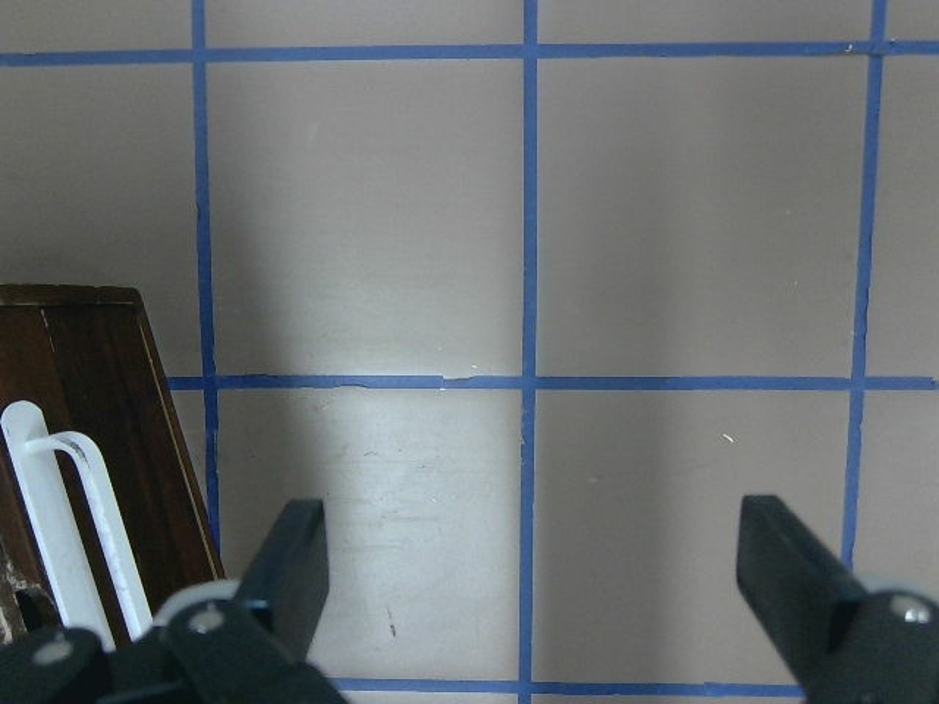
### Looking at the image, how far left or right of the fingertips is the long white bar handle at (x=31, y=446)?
Close to 244 millimeters left.

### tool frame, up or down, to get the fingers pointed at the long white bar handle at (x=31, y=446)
The gripper should go down.

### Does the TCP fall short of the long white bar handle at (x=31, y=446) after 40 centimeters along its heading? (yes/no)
No

